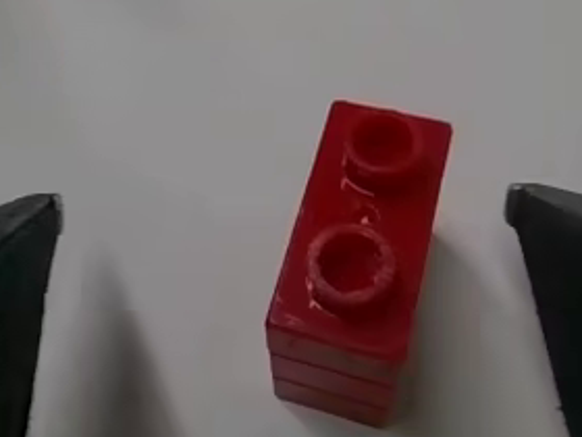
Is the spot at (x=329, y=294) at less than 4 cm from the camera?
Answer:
Nope.
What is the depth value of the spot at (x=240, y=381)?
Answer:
Approx. 11.4 cm.
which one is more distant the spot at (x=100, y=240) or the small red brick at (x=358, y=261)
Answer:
The spot at (x=100, y=240).
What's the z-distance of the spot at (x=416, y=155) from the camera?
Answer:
Approx. 9.9 cm.
